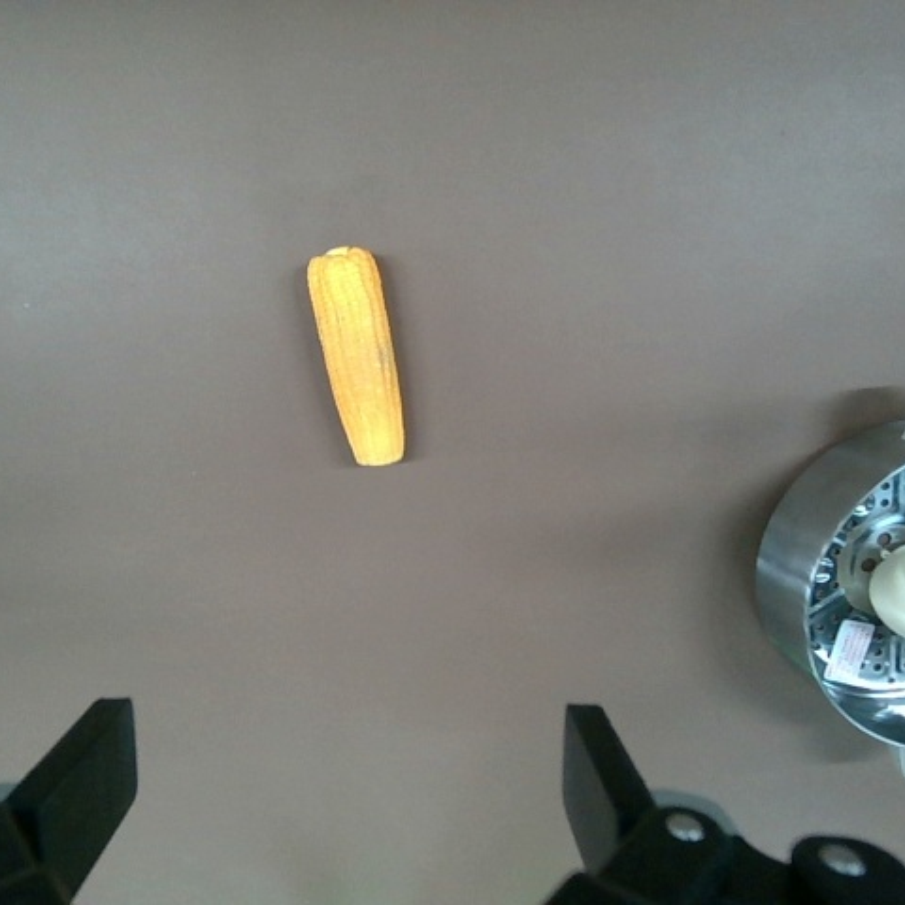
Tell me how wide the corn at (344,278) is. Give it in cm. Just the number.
4.9
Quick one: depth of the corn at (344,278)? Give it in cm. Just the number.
49.2
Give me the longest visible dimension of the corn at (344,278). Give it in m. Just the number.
0.155
